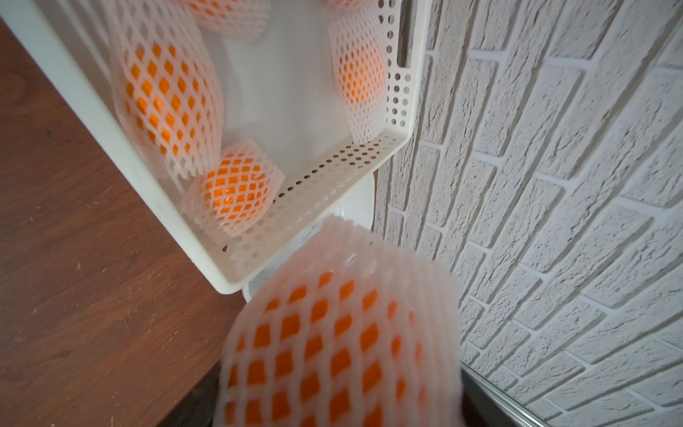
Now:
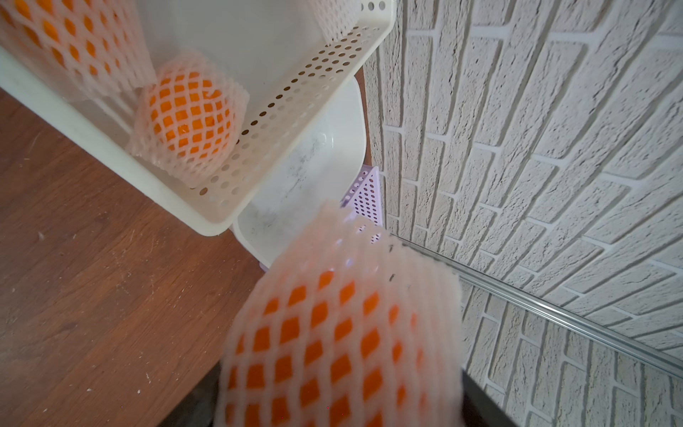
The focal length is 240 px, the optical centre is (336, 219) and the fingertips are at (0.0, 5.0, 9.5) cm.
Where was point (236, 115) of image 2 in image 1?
[271, 192]
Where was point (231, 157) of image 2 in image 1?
[257, 223]
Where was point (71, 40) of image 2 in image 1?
[176, 142]
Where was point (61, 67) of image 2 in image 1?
[162, 156]
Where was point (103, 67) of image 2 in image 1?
[190, 159]
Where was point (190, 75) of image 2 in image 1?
[245, 160]
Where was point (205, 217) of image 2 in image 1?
[225, 276]
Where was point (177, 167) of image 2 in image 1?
[213, 228]
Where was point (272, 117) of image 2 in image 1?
[298, 194]
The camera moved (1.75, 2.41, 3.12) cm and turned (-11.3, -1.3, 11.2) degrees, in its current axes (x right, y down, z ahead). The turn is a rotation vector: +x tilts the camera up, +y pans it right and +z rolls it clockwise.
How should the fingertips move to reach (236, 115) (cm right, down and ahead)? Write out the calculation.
Same point in image 1: (271, 192)
Lens distortion: small, but non-square pixels can throw off triangulation
Depth by eye ≈ 21.0 cm
Right of the camera ≈ -8.8 cm
Down from the camera ≈ -8.6 cm
Offset = (right, down, depth) − fingertips = (-8.8, -8.6, 21.0) − (0.0, 5.0, 9.5) = (-8.8, -13.6, 11.5) cm
Between the fingers? no
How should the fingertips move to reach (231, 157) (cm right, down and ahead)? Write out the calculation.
Same point in image 1: (257, 223)
Lens distortion: small, but non-square pixels can throw off triangulation
Depth by eye ≈ 23.6 cm
Right of the camera ≈ -10.3 cm
Down from the camera ≈ -5.8 cm
Offset = (right, down, depth) − fingertips = (-10.3, -5.8, 23.6) − (0.0, 5.0, 9.5) = (-10.3, -10.8, 14.1) cm
Between the fingers? no
